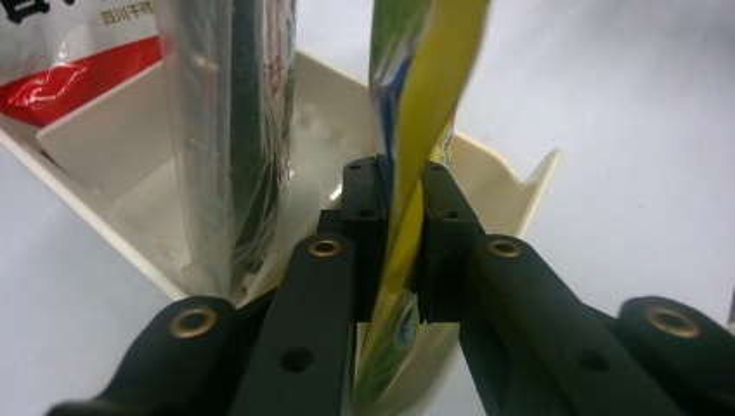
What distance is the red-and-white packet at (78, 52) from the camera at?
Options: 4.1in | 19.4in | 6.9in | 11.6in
6.9in
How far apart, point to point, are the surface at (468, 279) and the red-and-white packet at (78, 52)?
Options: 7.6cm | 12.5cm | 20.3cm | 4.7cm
20.3cm
